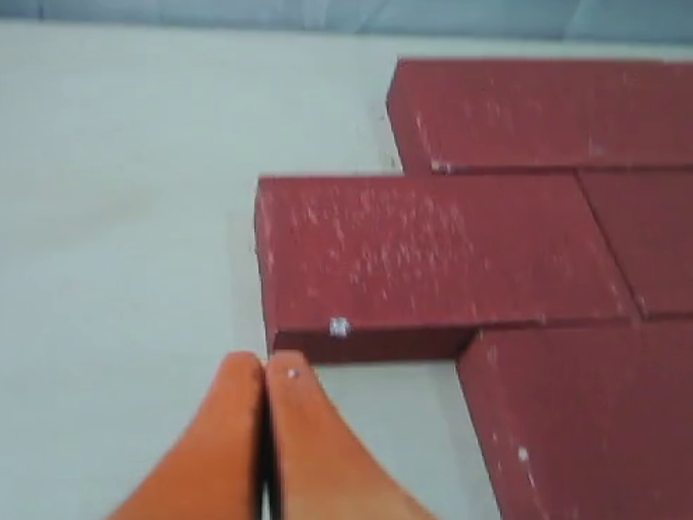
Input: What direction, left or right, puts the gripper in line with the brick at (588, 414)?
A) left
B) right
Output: B) right
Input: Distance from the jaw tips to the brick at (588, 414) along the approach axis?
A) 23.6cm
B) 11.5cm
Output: A) 23.6cm
